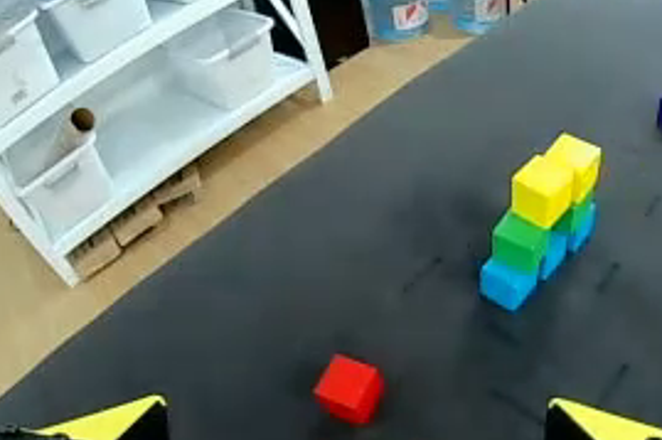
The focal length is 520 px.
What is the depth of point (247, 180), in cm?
166.8
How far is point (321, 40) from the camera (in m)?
1.923
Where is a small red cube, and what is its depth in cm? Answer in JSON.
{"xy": [348, 389], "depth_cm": 30.4}
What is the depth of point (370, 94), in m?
1.864
